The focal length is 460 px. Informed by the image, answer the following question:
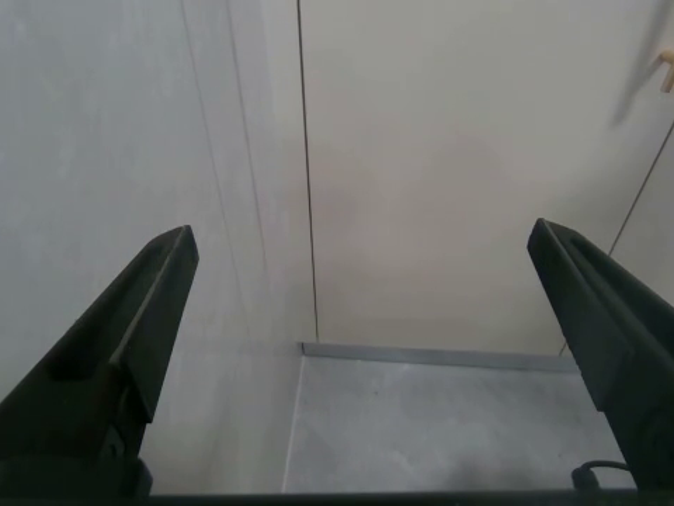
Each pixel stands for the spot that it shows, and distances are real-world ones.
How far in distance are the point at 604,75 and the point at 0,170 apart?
49.4 centimetres

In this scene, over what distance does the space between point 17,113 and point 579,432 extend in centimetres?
85.9

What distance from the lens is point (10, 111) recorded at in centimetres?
13.8

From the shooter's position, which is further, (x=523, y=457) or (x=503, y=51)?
(x=523, y=457)

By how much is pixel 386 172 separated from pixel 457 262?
169mm

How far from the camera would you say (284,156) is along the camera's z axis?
549 millimetres

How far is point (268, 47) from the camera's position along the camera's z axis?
0.47 meters

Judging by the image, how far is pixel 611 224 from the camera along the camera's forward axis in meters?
0.55

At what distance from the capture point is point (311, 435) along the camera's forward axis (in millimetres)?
747

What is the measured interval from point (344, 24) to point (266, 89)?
0.10 metres

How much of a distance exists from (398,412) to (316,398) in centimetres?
14.2

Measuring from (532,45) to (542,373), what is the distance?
59.8cm

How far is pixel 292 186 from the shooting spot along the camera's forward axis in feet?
1.89

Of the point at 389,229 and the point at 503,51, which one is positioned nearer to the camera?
the point at 503,51

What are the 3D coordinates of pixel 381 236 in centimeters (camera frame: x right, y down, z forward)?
(5.8, -2.2, 61.0)

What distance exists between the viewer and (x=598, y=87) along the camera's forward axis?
0.45 m

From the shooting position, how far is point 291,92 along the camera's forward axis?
49.4 centimetres

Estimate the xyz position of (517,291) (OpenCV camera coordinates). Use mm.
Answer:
(251, 54, 639)

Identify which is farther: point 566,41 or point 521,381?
point 521,381

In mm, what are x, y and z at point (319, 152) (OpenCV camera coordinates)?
(-21, -118, 537)

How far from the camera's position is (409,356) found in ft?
2.73
